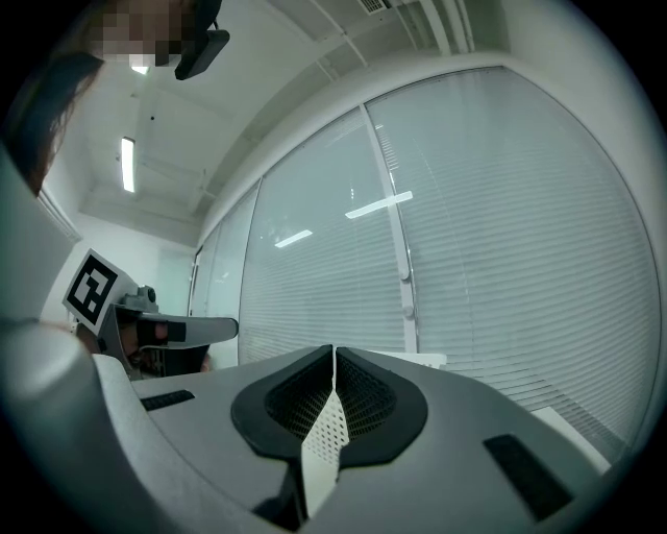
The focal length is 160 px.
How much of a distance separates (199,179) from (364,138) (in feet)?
11.518

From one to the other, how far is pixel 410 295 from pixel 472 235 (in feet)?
0.854

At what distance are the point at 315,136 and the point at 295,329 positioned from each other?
136.7 cm

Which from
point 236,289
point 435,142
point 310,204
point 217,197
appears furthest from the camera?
point 217,197

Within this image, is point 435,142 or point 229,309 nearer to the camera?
point 435,142

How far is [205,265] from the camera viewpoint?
6.776 feet

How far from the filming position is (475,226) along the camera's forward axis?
1.201 ft

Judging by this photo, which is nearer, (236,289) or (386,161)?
(386,161)

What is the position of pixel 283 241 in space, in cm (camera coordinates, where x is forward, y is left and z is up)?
(88.5, 29.5, 15.0)

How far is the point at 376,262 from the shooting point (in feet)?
1.758

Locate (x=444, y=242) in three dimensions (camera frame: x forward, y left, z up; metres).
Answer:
(0.416, -0.329, 0.075)

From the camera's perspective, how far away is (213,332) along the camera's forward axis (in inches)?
5.39

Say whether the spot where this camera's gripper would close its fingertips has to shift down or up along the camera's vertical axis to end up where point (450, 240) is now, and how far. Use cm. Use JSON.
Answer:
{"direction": "up", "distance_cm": 13.3}

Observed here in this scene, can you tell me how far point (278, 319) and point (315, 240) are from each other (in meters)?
0.444

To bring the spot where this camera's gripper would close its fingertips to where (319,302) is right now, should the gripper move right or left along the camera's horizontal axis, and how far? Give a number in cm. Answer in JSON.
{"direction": "left", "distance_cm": 5.7}

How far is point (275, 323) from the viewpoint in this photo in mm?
775

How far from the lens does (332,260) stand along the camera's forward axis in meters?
0.651

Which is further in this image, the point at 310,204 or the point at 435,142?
the point at 310,204

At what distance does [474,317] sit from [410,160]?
0.610 meters

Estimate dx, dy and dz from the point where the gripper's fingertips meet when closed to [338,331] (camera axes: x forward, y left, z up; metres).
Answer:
(0.455, -0.019, -0.184)

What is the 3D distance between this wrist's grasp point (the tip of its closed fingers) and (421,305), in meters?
0.407

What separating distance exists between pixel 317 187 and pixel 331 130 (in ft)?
1.751

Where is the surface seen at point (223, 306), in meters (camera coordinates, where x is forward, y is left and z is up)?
(1.238, 1.008, -0.351)

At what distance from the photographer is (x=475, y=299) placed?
1.097ft

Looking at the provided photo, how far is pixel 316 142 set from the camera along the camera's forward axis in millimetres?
990

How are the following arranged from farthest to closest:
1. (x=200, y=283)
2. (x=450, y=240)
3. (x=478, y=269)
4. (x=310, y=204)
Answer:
(x=200, y=283)
(x=310, y=204)
(x=450, y=240)
(x=478, y=269)

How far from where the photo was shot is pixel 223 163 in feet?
7.183
